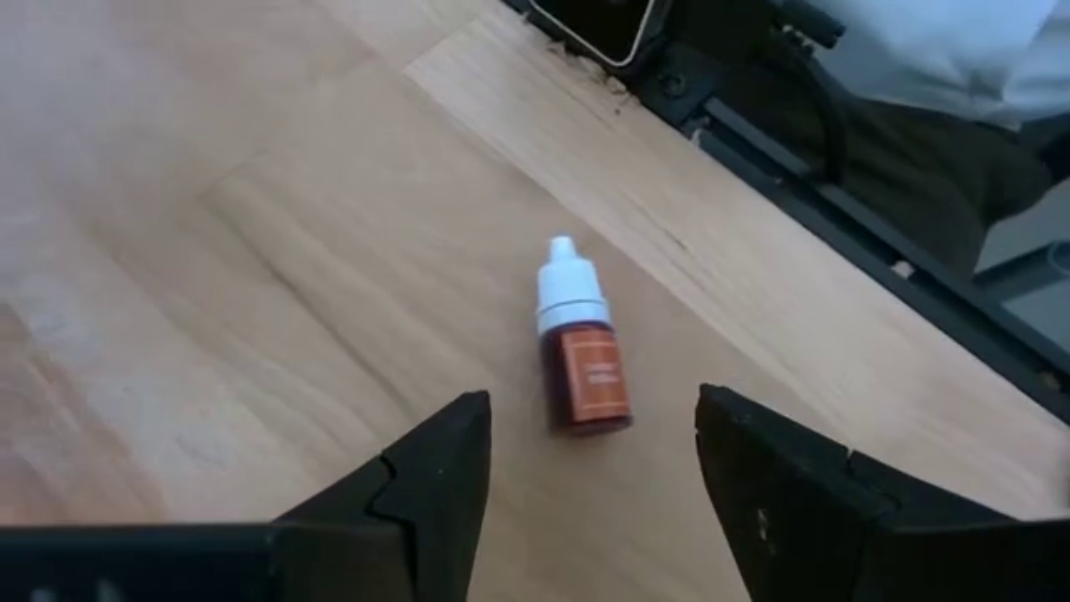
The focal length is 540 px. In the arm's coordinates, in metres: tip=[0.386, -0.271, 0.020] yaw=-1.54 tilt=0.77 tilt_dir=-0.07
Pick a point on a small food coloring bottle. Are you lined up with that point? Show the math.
Small food coloring bottle: at (582, 355)
Going straight down, the gripper lands at: (584, 408)
Error right in the picture ≈ 0.000 m
Error up in the picture ≈ 0.012 m
Picture right, in the arm's axes = (cos(yaw), sin(yaw)) = (cos(-1.54), sin(-1.54)) = (0.031, -1.000)
Picture up, in the arm's axes = (-sin(yaw), cos(yaw)) = (1.000, 0.031)
Move = error right × picture right + error up × picture up = 0.000 × (0.031, -1.000) + 0.012 × (1.000, 0.031) = (0.012, 0.000) m
Goal = tip + move = (0.386, -0.271) + (0.012, 0.000) = (0.398, -0.271) m
Length of the move = √(0.012² + 0.000²) = 0.012 m
Lined up (within 0.02 m)? 0.012 < 0.02, so yes
